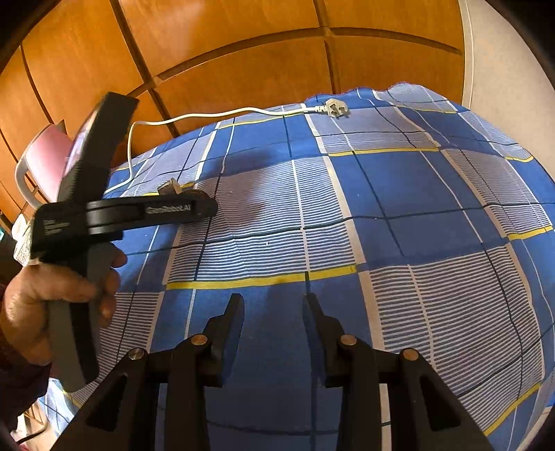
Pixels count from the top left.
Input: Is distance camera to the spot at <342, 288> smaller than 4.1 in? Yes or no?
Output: No.
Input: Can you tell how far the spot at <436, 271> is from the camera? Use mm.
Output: About 126 mm.
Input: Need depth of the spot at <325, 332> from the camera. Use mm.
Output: About 82 mm.
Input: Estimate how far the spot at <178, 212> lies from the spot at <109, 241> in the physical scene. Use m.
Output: About 0.053 m.
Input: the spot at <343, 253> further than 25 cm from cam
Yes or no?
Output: No.
